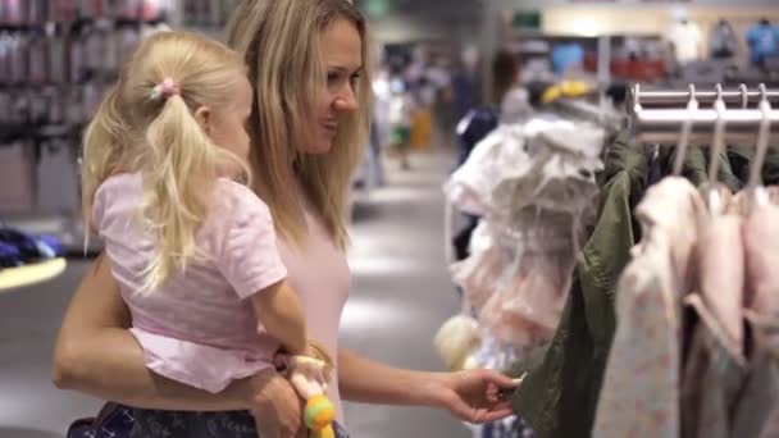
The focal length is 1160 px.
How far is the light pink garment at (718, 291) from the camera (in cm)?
113.5
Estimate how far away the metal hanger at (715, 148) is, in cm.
122.9
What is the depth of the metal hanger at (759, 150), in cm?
121.0
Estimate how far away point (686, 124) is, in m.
1.219
